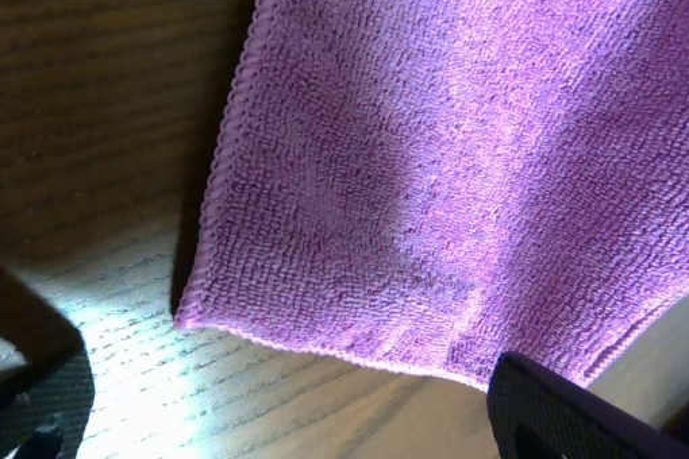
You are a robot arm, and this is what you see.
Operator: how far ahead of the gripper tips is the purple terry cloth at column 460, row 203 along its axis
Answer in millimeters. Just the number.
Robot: 52
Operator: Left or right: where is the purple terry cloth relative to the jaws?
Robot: right
